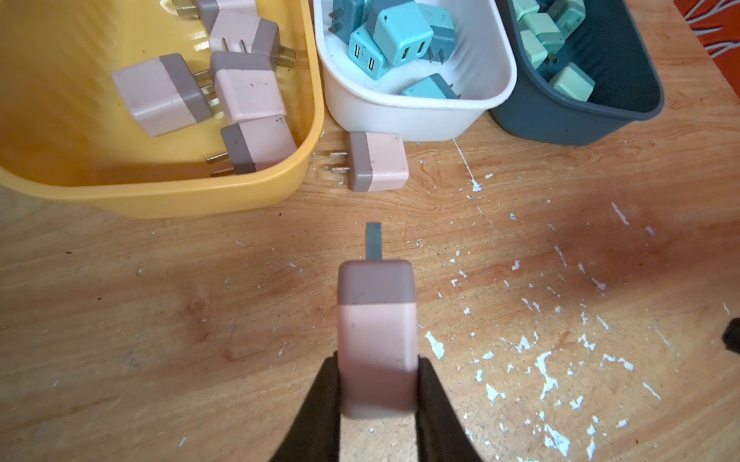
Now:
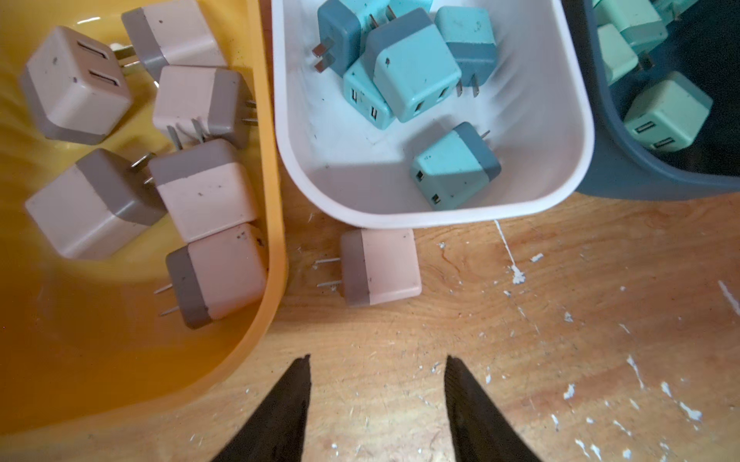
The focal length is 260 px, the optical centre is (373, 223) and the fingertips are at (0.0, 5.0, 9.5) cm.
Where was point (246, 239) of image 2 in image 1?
[282, 122]
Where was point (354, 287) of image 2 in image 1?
[360, 167]
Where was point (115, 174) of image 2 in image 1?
[187, 70]
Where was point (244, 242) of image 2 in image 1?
[281, 124]
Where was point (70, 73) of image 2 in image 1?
out of view
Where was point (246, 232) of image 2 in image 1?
[282, 119]
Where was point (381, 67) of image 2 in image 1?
[381, 22]
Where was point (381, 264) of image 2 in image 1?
[380, 152]
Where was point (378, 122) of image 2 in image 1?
[374, 72]
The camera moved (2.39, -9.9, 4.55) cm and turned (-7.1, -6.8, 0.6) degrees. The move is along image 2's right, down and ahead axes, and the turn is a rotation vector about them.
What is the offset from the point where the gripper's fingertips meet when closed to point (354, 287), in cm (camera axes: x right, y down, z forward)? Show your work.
In image 1: (360, 167)
Lens distortion: small
With the camera's turn undone = (360, 167) rotated by (7.1, 6.8, -0.6) degrees = (390, 132)
Shift in y = 132 - 287 = -155 px
Pixels from centre = 132 - 223 = -91 px
Depth = (focal length * move down - pixels from centre * move ahead) / shift = (260 * (-9.9) - (-91) * 4.55) / (-155) = (-2574 - (-414.05)) / (-155) = -2159.95 / (-155) = 13.9 cm
Right of the camera ≈ -1.0 cm
Down from the camera ≈ 3.2 cm
From the fingertips = (right, down, depth) - fingertips = (-1.0, 3.2, 13.9) - (0.0, 5.0, 9.5) = (-1.0, -1.8, 4.4) cm
Would the fingertips close on that exact spot? no
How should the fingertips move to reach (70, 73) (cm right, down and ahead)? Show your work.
In image 1: out of view, so can't triangulate
Depth ≈ 13.5 cm
Right of the camera ≈ -15.9 cm
Down from the camera ≈ -7.3 cm
From the fingertips = (right, down, depth) - fingertips = (-15.9, -7.3, 13.5) - (0.0, 5.0, 9.5) = (-15.9, -12.3, 4.0) cm
Would the fingertips close on that exact spot? no
